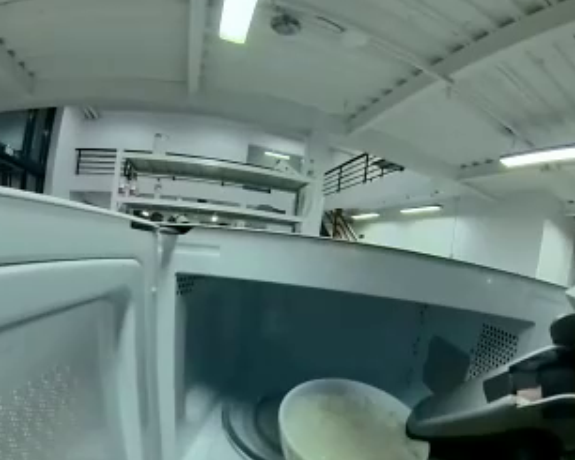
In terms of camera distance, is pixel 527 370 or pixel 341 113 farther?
pixel 341 113

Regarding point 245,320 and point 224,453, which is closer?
point 224,453

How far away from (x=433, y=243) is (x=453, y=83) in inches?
148.89

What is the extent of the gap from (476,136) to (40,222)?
14.209 feet

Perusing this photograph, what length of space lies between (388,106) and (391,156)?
1.087 meters

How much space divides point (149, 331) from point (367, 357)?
1.139ft

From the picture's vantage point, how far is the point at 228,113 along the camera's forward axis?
3492 millimetres

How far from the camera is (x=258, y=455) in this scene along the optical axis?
21.2 centimetres

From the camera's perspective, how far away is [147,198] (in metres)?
2.755

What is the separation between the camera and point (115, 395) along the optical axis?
138 mm

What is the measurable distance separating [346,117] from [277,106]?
36.38 inches

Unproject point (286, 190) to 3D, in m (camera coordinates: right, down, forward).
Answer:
(-0.012, -0.484, 3.590)

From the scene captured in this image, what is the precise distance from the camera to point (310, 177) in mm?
3315

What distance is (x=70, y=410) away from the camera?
9.8 cm

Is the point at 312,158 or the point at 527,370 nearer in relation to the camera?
the point at 527,370

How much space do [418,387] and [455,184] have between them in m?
5.098

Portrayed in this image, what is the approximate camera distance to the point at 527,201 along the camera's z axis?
13.671ft

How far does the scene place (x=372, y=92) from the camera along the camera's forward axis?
3.200m

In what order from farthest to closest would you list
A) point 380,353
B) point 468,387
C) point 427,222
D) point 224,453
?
point 427,222, point 380,353, point 224,453, point 468,387

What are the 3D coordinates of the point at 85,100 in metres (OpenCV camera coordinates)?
(-2.309, -1.682, 3.030)

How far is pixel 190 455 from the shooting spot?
20.3 cm

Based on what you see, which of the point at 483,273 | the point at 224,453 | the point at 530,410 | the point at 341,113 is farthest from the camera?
the point at 341,113

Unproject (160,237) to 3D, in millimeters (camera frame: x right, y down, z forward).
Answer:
(-86, 2, 189)
